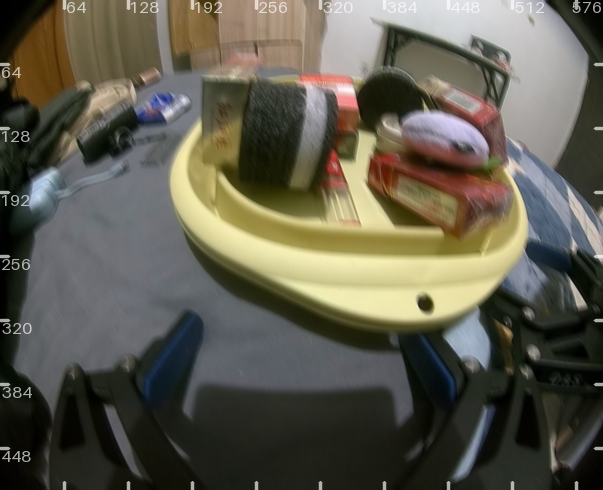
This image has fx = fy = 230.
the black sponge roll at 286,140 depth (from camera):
10.2 centimeters.
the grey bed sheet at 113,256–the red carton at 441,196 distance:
18.9 centimeters.
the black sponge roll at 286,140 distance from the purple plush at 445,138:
8.7 centimeters.
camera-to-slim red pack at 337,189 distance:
13.3 centimeters.
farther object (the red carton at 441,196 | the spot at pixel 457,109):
The spot at pixel 457,109.
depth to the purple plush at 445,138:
9.7 centimeters.
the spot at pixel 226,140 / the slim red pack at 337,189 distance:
7.0 centimeters.
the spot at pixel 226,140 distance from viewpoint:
10.5 centimeters.
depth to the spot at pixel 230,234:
8.7 centimeters.
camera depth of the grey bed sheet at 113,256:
11.4 centimeters.
